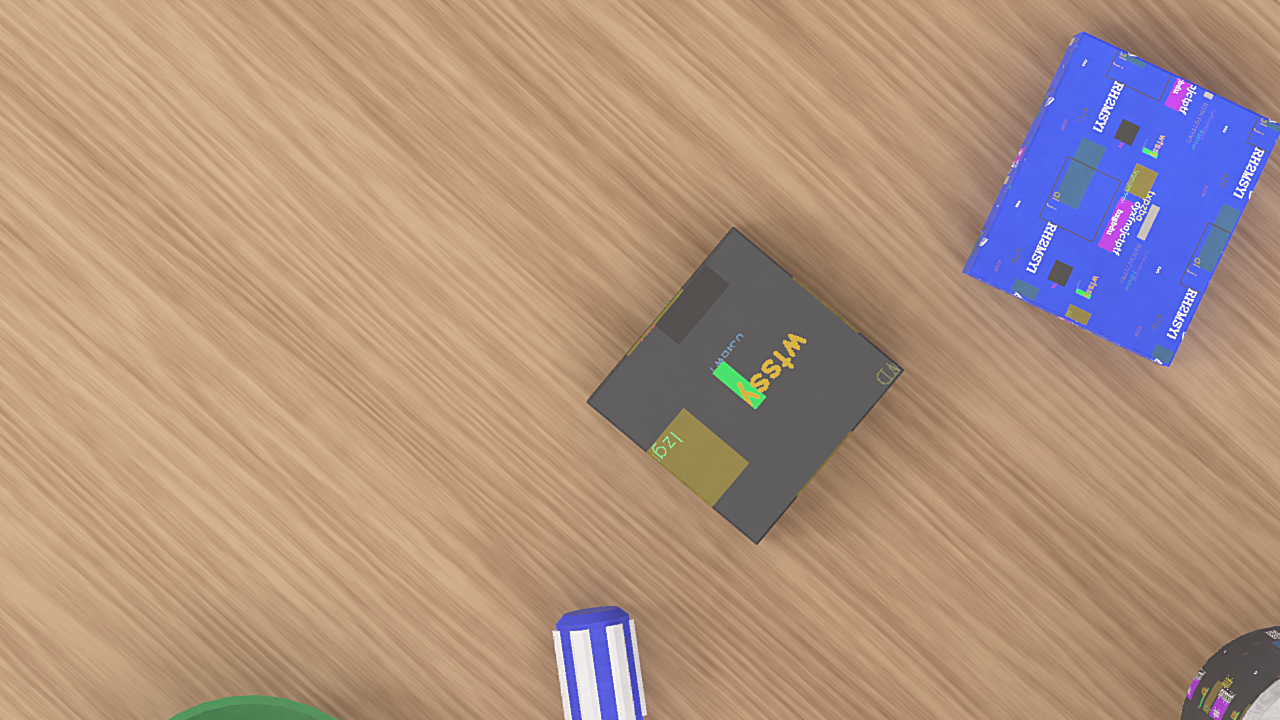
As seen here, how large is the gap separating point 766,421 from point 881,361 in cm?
4.4

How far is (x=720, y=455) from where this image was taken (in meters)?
1.214

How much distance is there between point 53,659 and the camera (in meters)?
1.243

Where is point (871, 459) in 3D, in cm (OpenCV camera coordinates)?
(8.1, 3.5, 124.0)

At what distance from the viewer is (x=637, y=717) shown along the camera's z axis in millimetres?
1223

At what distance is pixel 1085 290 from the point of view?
1210 mm

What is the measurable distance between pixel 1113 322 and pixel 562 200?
0.642 feet

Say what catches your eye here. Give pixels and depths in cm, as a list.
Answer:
- box (1122, 198): 120.9 cm

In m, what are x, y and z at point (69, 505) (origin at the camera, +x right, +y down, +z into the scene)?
(-0.200, 0.051, 1.241)

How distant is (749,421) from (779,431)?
0.036 feet

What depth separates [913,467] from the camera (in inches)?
48.84

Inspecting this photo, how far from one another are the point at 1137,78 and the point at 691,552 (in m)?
0.226

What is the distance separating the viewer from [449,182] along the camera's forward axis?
1237 mm

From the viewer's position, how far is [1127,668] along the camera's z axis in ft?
4.078

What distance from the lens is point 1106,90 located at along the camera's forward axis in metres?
1.208
